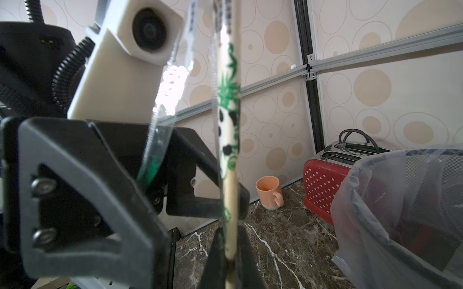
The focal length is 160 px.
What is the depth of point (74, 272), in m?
0.06
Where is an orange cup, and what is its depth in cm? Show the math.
Pixel: (270, 198)
Opposite edges: (259, 195), (281, 190)
Size in the image = sqrt((281 - 259)^2 + (195 - 190)^2) = 23 px
Real size: about 8.2 cm
Distance from the camera = focal length * real size / size in the image = 160 * 8.2 / 23 = 57.0 cm
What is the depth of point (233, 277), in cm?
6.8
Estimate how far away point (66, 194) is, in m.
0.07
